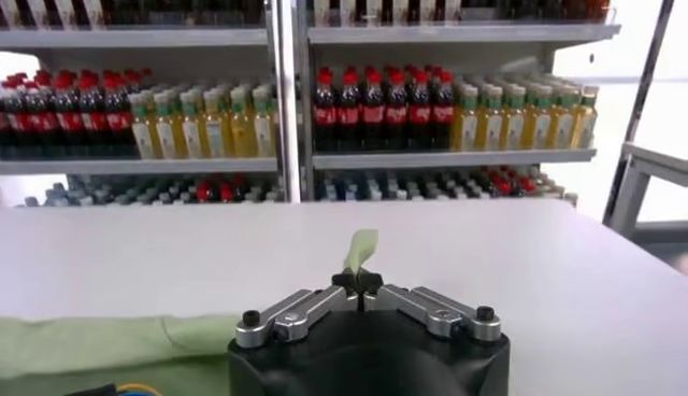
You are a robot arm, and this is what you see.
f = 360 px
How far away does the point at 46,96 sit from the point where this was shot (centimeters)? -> 102.0 cm
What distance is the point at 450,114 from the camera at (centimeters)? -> 106.3 cm
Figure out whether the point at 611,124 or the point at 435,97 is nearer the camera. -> The point at 435,97
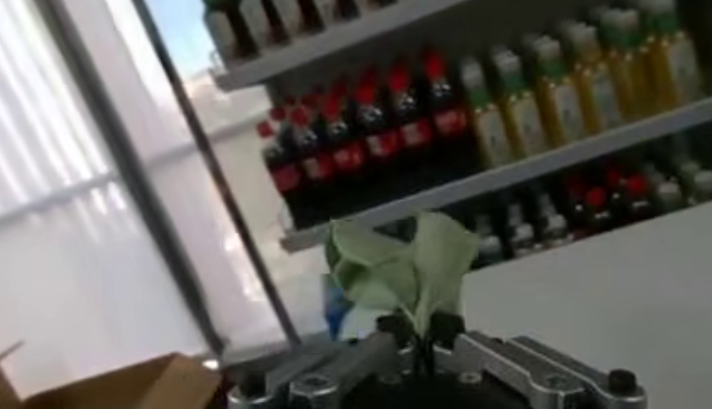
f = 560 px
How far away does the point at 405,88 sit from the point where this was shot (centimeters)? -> 108.3 cm
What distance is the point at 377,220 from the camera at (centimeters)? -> 115.0 cm
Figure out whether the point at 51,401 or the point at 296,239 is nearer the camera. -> The point at 296,239
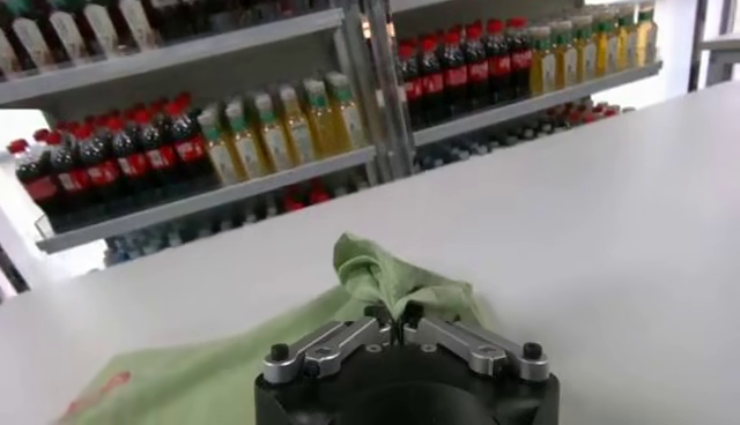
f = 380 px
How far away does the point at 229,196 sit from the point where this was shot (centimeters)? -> 101.1 cm
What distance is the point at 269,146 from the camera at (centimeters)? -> 101.7 cm
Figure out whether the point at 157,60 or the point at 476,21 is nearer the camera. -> The point at 157,60
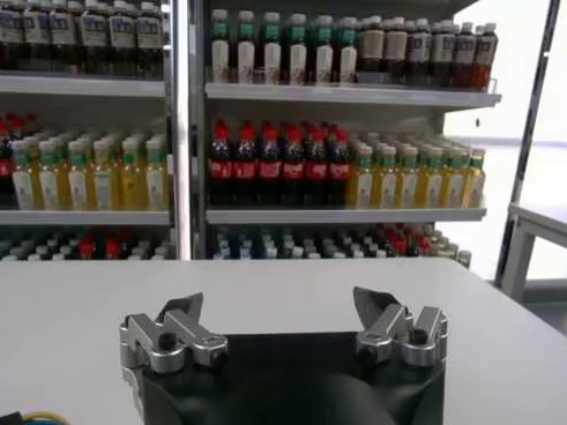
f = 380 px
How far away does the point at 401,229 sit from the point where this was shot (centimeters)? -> 137.3 cm
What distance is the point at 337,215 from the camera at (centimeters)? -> 115.7 cm
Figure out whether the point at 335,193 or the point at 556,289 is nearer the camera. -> The point at 335,193
